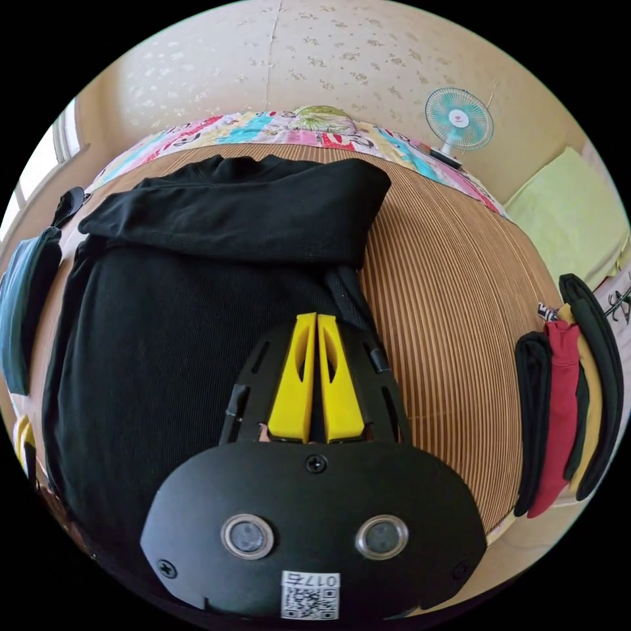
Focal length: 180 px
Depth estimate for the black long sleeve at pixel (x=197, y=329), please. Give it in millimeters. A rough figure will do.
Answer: approximately 136 mm
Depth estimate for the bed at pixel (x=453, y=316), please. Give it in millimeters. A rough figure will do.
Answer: approximately 182 mm
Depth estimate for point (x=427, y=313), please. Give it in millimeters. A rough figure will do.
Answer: approximately 178 mm
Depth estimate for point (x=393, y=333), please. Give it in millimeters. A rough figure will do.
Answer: approximately 162 mm
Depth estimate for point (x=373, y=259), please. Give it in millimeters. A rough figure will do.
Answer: approximately 199 mm
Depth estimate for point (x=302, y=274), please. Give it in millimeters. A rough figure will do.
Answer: approximately 167 mm
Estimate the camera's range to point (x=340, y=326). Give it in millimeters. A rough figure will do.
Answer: approximately 108 mm
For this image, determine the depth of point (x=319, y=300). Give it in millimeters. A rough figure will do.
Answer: approximately 158 mm
